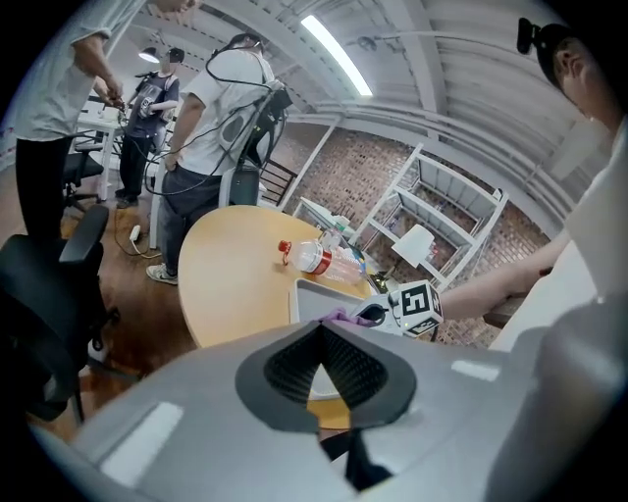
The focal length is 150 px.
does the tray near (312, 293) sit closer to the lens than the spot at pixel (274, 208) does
yes
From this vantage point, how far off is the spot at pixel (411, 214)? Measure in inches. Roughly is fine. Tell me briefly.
Looking through the camera, the spot at pixel (411, 214) is about 66 in away.
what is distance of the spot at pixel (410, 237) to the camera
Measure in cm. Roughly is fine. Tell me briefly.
The distance from the camera to the spot at pixel (410, 237) is 64 cm.
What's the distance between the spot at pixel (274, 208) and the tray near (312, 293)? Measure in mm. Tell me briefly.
Straight-line distance, the spot at pixel (274, 208) to the tray near (312, 293): 3023 mm.
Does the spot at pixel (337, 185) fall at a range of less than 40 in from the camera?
no
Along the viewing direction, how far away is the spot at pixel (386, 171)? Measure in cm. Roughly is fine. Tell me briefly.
From the lens, the spot at pixel (386, 171) is about 195 cm away.
